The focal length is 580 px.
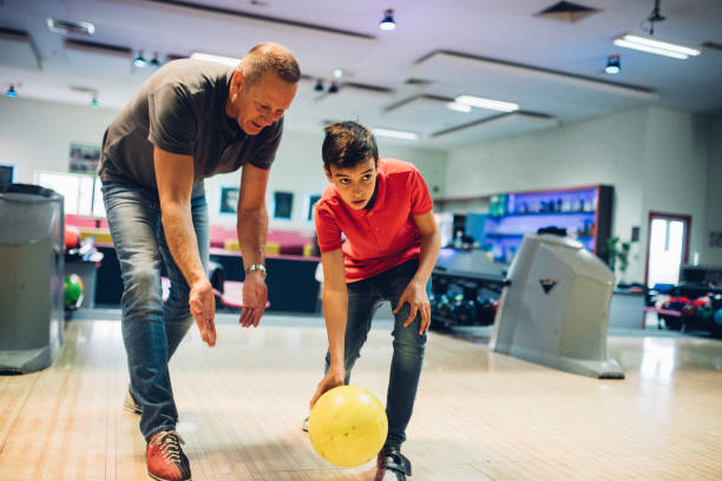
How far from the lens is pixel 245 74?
5.41 ft

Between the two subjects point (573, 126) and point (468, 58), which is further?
point (573, 126)

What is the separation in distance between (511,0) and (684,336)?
399 cm

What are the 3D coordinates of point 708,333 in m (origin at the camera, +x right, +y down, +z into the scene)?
(4.22, 1.12, 7.09)

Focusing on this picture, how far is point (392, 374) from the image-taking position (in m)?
1.84

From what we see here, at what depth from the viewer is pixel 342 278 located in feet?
6.02

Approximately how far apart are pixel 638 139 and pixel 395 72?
4107 millimetres

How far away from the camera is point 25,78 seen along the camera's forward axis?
1006 centimetres

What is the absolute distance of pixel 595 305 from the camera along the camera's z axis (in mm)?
3939

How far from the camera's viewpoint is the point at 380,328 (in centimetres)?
518

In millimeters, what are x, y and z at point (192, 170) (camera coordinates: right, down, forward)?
(-491, -205, 1706)

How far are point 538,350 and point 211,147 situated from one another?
3034mm

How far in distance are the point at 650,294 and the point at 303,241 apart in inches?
287

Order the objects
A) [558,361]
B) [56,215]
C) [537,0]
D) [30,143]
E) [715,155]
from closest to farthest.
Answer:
[56,215] → [558,361] → [537,0] → [715,155] → [30,143]

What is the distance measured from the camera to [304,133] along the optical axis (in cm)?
1351

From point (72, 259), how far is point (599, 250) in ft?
26.7

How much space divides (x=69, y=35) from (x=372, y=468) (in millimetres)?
7869

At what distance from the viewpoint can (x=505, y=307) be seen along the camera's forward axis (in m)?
4.52

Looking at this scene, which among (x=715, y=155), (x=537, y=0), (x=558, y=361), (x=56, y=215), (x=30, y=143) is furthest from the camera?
(x=30, y=143)

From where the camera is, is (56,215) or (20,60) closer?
(56,215)

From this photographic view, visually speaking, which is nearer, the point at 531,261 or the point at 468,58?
the point at 531,261

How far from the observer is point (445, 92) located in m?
9.33

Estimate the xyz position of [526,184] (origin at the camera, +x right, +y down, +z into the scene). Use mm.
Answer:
(3292, -1113, 11609)
